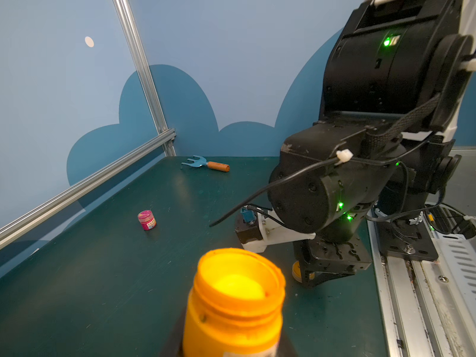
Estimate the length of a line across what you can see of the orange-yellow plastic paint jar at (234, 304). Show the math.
Actual size: about 2.9 cm
Edges: (188, 300), (281, 308)
Size in the image = sqrt((281 - 188)^2 + (308 - 300)^2) = 93 px
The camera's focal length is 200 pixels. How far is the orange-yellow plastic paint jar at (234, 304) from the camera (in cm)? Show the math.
Distance from the camera = focal length * actual size / size in the image = 200 * 2.9 / 93 = 6.2 cm
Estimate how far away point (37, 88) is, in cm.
47.7
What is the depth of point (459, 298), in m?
0.26
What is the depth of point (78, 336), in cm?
29.5
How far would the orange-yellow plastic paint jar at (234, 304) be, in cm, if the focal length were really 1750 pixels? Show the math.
Distance from the camera = focal length * actual size / size in the image = 1750 * 2.9 / 93 = 54.6 cm
